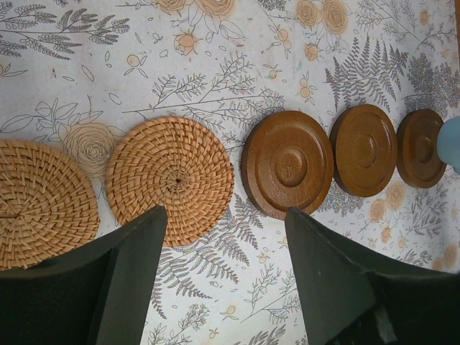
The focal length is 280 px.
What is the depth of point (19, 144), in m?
0.18
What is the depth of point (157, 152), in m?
0.22
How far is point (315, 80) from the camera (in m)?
0.30
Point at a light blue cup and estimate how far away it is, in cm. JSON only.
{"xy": [449, 133], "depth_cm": 32.8}
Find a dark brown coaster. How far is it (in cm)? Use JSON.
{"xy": [420, 168], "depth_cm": 37.6}
